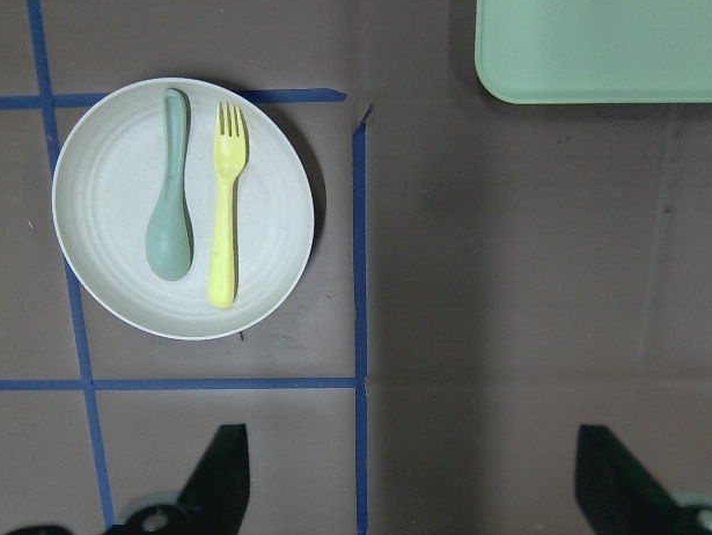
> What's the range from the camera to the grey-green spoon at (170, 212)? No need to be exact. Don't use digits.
forty-three centimetres
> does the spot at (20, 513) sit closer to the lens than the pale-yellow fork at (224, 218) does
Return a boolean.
false
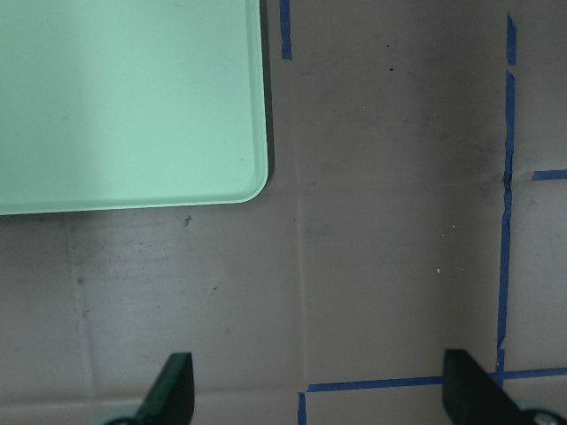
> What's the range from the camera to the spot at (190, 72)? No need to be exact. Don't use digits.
forty-two centimetres
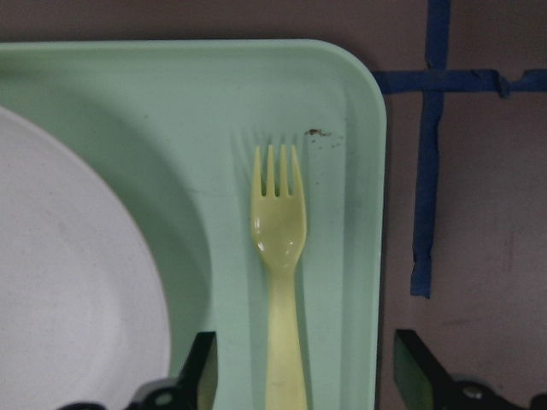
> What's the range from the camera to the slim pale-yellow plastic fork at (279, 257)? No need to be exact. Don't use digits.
nineteen centimetres
